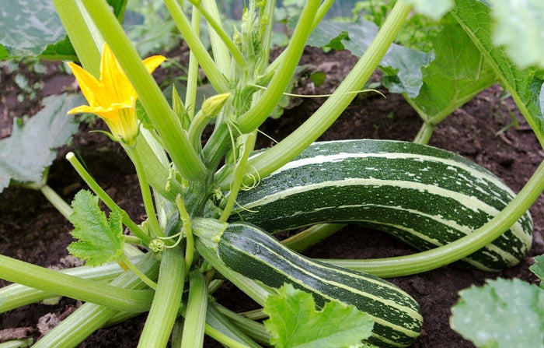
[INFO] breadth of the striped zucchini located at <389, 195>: 0.103 m
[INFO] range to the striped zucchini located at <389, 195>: 0.904 m
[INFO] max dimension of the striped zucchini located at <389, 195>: 0.333 m
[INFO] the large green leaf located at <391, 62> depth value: 0.968 m
